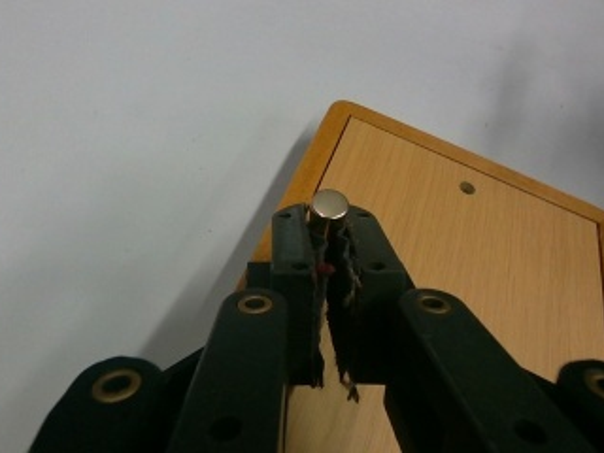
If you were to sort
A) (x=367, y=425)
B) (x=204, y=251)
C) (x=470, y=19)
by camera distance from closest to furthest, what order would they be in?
1. (x=367, y=425)
2. (x=204, y=251)
3. (x=470, y=19)

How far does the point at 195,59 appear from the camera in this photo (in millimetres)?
191

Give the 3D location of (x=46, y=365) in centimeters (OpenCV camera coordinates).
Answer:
(-7.1, 3.9, 11.0)

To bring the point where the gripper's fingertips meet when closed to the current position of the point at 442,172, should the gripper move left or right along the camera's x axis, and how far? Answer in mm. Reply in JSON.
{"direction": "right", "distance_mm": 48}

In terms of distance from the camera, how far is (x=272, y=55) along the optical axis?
0.20m

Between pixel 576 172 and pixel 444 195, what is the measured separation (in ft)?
0.35

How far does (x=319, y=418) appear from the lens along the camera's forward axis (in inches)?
3.93

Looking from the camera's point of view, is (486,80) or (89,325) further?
(486,80)

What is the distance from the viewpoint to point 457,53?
245 millimetres

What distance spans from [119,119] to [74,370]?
0.10m

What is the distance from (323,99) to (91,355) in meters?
0.15

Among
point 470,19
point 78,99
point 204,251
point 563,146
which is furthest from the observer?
point 470,19

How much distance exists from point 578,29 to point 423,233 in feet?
0.87

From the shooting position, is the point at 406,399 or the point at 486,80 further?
the point at 486,80

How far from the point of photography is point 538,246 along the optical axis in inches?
5.78

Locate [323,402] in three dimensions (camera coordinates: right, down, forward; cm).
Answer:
(0.5, 4.3, 10.1)

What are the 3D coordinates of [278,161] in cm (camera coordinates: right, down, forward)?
(-1.0, -2.7, 16.9)

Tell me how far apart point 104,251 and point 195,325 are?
39 mm

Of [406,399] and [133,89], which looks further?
[133,89]

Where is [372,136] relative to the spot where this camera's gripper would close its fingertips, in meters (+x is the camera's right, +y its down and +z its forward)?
(0.023, -0.042, 0.043)

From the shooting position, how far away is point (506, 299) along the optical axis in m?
0.13

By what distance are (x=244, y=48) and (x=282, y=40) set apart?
23 mm

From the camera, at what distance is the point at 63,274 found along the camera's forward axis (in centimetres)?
12.4

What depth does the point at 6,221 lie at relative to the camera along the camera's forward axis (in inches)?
5.07

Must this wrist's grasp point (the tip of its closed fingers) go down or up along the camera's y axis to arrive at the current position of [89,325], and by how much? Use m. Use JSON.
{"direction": "down", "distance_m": 0.022}

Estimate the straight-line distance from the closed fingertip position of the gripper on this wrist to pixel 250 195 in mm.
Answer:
53

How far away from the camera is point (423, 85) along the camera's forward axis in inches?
8.65
